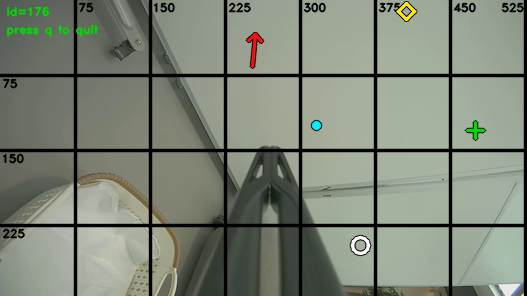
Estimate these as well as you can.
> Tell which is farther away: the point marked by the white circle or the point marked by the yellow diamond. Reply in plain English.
The point marked by the white circle is deeper.
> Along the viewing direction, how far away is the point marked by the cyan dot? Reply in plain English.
I'd estimate 752 mm.
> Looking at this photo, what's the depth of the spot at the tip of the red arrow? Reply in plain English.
617 mm from the camera.
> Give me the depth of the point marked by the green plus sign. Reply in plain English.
It's 625 mm away.
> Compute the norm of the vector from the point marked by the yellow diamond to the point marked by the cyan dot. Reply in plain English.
It comes to 403 mm.
